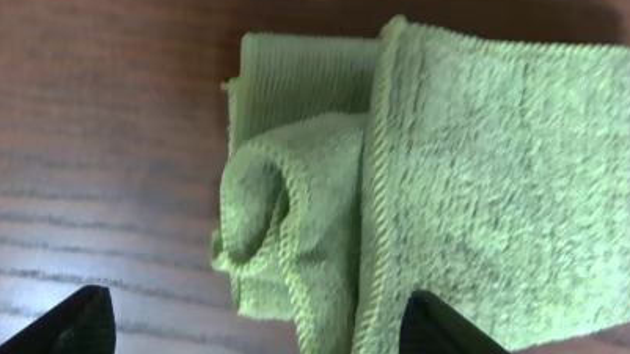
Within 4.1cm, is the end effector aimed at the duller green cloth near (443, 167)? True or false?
False.

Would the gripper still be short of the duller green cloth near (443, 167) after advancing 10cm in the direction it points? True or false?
False.

